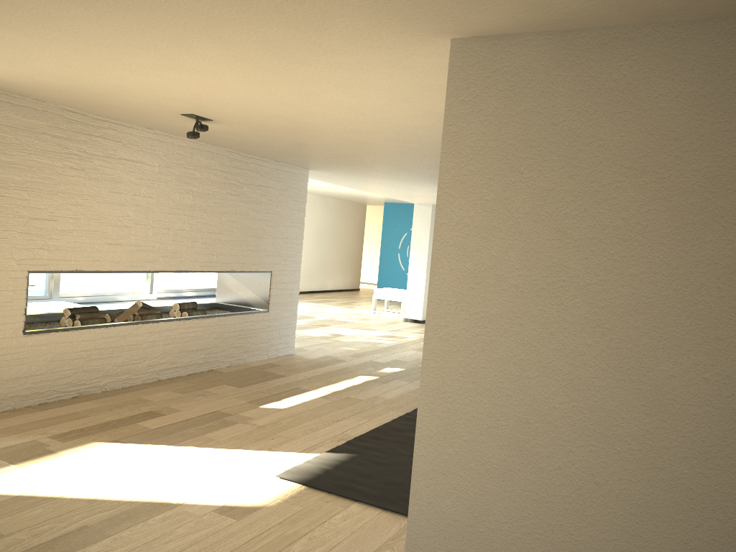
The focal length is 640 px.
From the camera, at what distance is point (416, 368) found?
21.5ft

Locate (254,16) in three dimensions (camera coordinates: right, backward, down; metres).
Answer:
(-0.37, -2.10, -0.83)

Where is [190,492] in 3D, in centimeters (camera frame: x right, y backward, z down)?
(-84, -300, 106)

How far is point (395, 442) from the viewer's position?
3994 mm

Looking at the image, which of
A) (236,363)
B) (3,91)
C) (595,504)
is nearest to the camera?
(595,504)

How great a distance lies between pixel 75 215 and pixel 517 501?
138 inches

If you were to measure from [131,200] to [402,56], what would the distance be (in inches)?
116

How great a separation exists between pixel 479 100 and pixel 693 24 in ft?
2.12

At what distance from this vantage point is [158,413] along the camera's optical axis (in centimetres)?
421

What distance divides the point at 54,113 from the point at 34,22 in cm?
187

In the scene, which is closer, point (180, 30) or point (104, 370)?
point (180, 30)

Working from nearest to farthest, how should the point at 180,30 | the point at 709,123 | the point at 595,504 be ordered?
the point at 709,123, the point at 595,504, the point at 180,30

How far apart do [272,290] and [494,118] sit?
4512 mm

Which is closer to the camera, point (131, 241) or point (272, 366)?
point (131, 241)

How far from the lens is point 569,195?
197 centimetres

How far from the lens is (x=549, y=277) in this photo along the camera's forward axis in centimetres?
199

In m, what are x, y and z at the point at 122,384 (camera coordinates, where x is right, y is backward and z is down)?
(-1.84, -4.78, 0.87)

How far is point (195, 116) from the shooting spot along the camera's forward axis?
4.04 meters

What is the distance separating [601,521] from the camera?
1.92 m

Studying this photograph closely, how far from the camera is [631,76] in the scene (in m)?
1.89

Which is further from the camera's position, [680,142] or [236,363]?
[236,363]

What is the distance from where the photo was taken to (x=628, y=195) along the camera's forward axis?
189 centimetres

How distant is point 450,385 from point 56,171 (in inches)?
126
